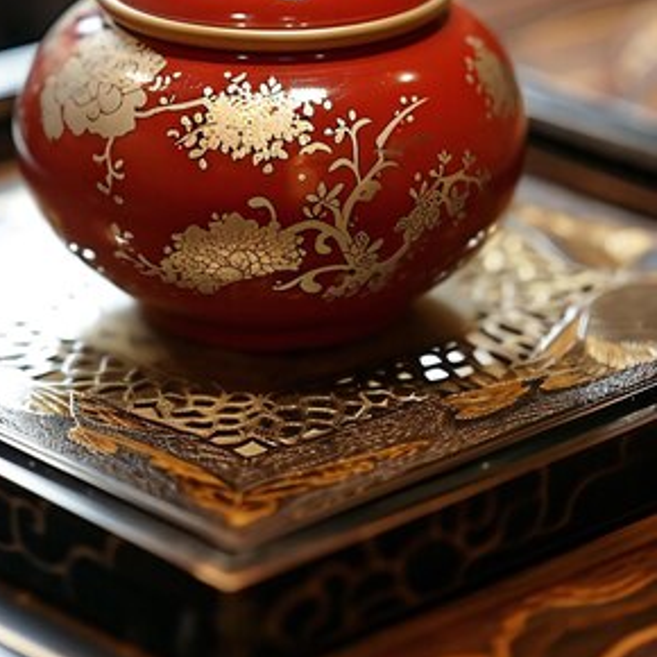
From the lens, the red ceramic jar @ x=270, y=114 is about 881 mm away.
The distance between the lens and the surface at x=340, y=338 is 907 mm.
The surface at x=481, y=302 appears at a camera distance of 942 mm.
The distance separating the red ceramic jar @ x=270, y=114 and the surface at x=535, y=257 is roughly 121 mm.
